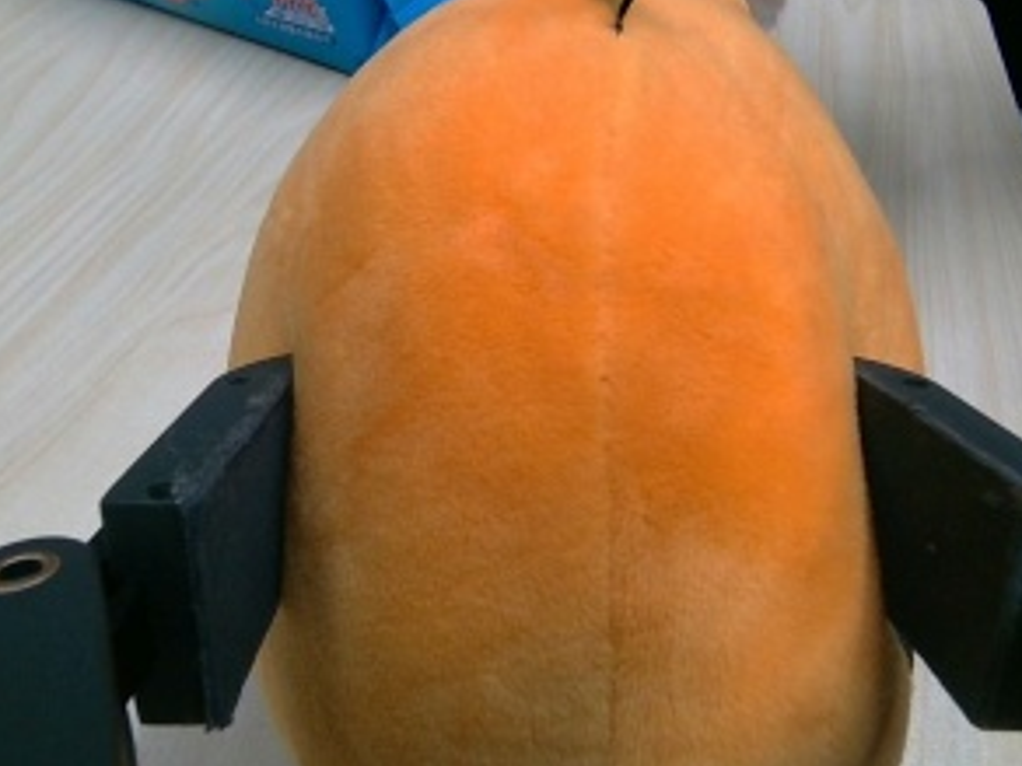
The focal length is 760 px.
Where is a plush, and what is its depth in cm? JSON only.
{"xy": [575, 285], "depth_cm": 6.8}
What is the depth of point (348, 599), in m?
0.068
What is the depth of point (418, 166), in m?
0.076
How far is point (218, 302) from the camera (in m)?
0.216
